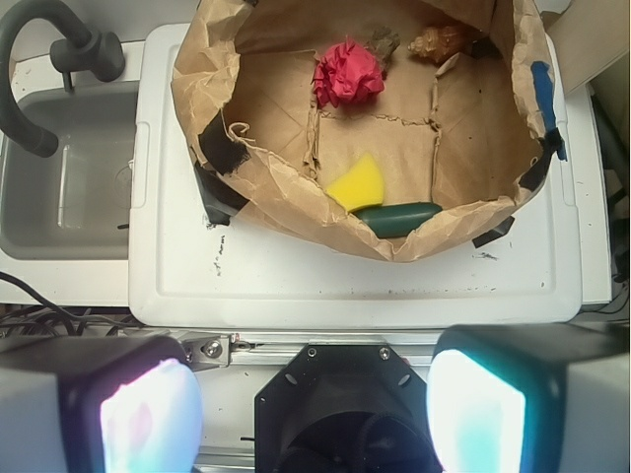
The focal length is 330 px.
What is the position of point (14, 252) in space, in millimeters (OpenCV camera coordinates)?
(-305, 12, 323)

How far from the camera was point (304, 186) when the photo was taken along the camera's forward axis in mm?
166

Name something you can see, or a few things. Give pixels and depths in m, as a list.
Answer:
- grey sink [59, 188]: 0.379 m

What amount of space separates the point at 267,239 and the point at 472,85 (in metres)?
0.237

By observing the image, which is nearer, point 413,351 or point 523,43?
point 523,43

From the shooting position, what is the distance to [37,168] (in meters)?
0.361

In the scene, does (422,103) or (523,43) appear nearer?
(523,43)

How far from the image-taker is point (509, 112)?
10.69 inches

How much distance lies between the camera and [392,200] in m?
0.284

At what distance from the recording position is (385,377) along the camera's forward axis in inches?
10.19

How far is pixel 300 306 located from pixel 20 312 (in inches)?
11.49

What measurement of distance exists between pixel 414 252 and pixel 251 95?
0.731 feet

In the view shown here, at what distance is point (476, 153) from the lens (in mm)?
285

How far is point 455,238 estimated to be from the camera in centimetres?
16.6

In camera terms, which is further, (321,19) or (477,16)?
(321,19)

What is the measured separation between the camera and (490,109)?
285 mm

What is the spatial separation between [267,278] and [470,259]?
0.181 metres

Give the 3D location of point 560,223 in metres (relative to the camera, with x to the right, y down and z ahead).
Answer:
(0.240, -0.017, 0.284)
